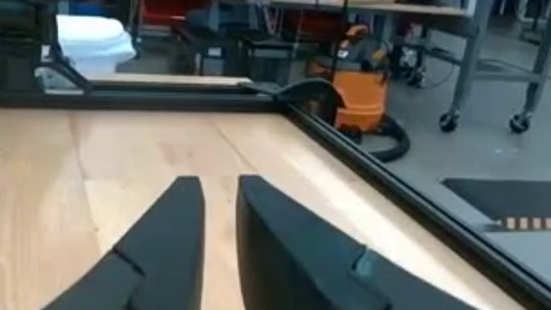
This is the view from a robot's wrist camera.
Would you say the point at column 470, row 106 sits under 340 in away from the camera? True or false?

true

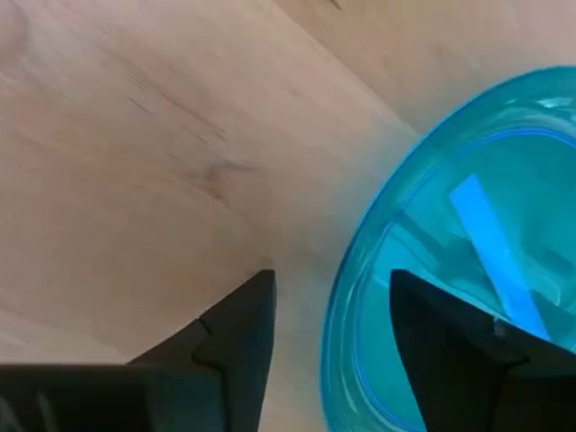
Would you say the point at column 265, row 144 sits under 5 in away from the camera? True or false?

true

